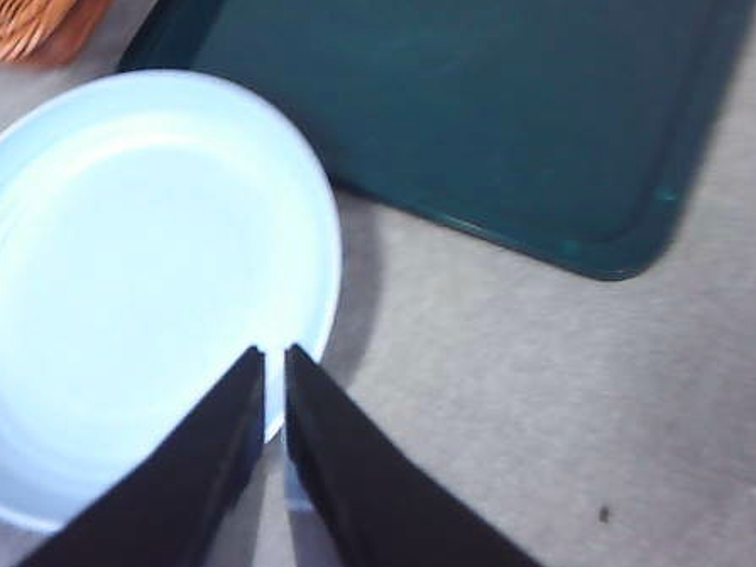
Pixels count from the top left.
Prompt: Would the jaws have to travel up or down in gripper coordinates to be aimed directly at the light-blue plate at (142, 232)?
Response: down

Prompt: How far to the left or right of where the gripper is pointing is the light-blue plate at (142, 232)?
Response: 6 cm to the left

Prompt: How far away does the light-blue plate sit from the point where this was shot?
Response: 36 cm

